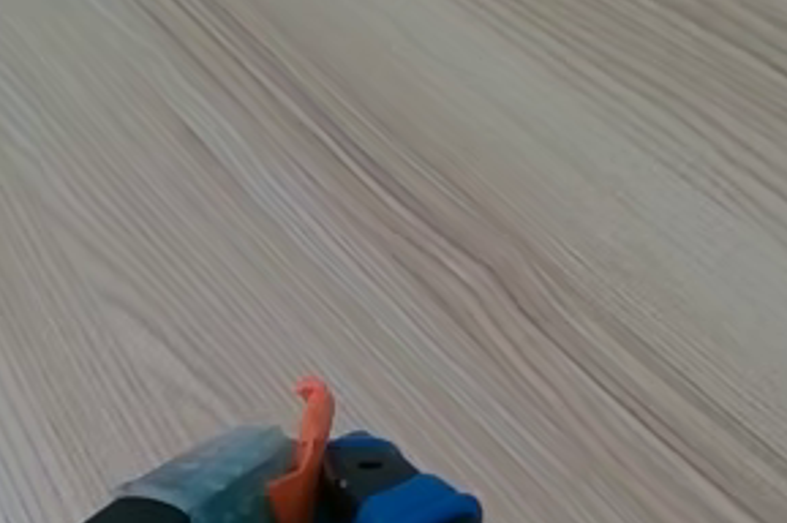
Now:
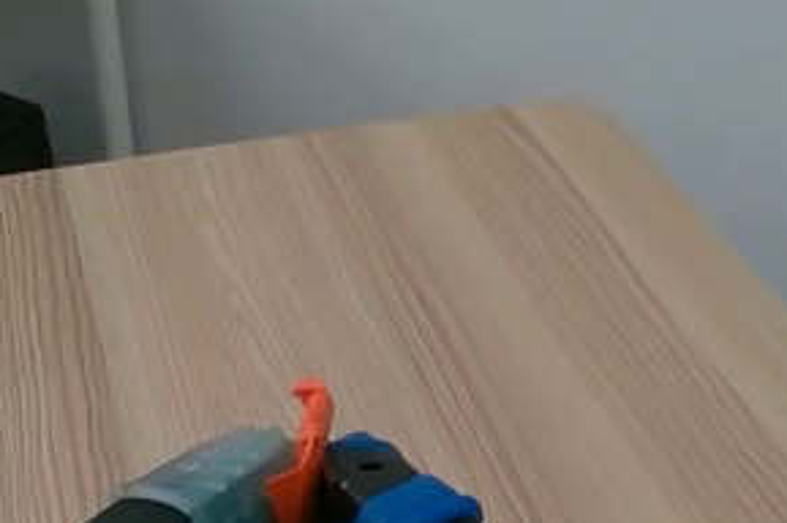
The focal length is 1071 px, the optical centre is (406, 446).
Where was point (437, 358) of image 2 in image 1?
[188, 12]
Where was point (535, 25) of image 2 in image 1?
out of view
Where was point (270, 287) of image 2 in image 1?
out of view
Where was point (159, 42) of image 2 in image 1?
out of view
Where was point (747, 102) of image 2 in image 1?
out of view
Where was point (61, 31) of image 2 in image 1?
out of view
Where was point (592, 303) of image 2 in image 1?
out of view
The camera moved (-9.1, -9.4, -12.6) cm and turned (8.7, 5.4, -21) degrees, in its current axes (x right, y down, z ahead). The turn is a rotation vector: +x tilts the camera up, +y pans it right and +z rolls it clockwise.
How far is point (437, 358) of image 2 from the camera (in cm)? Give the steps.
In image 1: (188, 12)
Lens distortion: small
Corrected for the turn = (188, 12) rotated by (-8.7, -5.4, 21) degrees = (234, 119)
Parallax in y = 119 − 358 = -239 px
Pixels from centre = 119 − 446 = -327 px
Depth = (focal length × move down − pixels from centre × move ahead) ÷ parallax = (1071 × (-9.4) − (-327) × (-12.6)) ÷ (-239) = (-10067.4 − 4120.2) ÷ (-239) = -14187.6 ÷ (-239) = 59.4 cm
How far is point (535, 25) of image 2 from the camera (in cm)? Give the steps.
In image 1: out of view, so can't triangulate
Depth ≈ 93.5 cm
